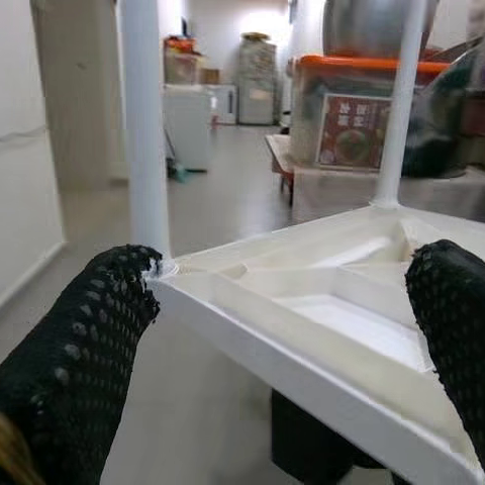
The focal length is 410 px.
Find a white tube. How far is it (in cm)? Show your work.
Location: (149, 211)
Edge pixels: (124, 130), (162, 128)
Size in pixels = sqrt((162 - 124)^2 + (130 - 128)^2) = 38 px
Physical size ≈ 3.3 cm
Depth = focal length * physical size / size in pixels = 410 * 3.3 / 38 = 35.6 cm
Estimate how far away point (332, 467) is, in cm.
84.1
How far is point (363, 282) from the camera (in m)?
0.432
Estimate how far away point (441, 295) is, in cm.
8.4
